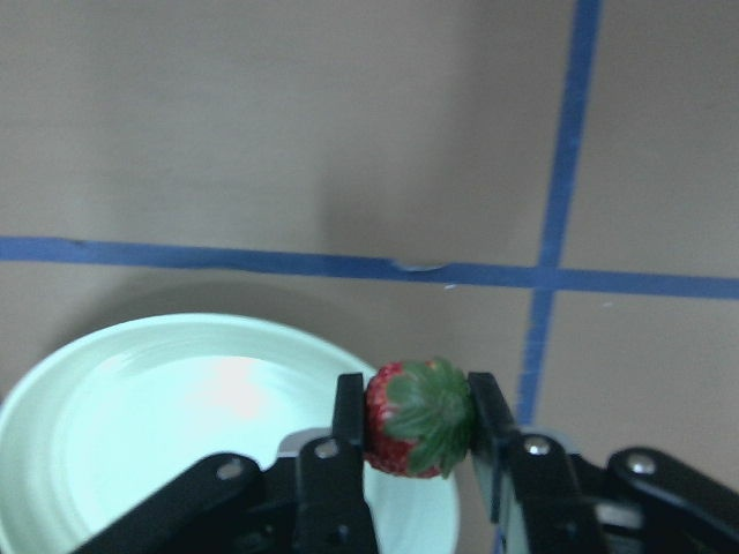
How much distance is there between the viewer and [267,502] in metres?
0.104

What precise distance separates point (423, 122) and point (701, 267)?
13.6 centimetres

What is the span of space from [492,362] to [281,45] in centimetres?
15.7

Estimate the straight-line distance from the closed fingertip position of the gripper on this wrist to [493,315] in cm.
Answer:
8.7

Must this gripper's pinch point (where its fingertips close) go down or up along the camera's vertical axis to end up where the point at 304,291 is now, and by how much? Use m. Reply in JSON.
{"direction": "up", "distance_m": 0.032}

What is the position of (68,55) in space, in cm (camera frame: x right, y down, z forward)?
(-11.0, -7.8, 19.1)

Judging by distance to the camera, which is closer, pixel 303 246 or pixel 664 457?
pixel 664 457

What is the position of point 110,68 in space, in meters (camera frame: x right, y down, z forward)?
(-0.096, -0.074, 0.193)

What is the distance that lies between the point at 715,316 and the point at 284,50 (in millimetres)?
214

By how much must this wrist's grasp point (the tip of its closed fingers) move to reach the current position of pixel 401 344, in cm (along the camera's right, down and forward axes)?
(-0.2, -0.8, 7.7)

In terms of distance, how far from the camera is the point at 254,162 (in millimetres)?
207

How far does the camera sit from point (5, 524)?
23.4cm

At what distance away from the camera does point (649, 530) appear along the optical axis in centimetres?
9.7

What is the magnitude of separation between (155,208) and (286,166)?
2.13 inches

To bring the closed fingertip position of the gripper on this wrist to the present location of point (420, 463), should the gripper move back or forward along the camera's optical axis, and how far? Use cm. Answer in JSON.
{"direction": "back", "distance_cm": 2.6}

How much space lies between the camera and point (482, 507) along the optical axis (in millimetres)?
270

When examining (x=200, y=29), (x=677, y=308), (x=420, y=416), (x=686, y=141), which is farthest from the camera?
(x=677, y=308)

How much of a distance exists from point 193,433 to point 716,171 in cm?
24.6

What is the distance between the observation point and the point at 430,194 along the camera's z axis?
0.704ft

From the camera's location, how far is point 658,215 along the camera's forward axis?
22.2 cm

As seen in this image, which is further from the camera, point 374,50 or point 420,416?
point 374,50

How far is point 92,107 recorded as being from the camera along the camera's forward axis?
0.198m

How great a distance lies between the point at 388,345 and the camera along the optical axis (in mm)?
236

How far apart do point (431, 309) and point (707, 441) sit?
157 mm

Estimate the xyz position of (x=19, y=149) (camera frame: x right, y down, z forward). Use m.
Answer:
(-0.134, -0.047, 0.201)

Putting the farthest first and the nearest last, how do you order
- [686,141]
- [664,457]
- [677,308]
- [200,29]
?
[677,308] > [686,141] > [200,29] > [664,457]

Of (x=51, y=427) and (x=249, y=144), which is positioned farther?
(x=51, y=427)
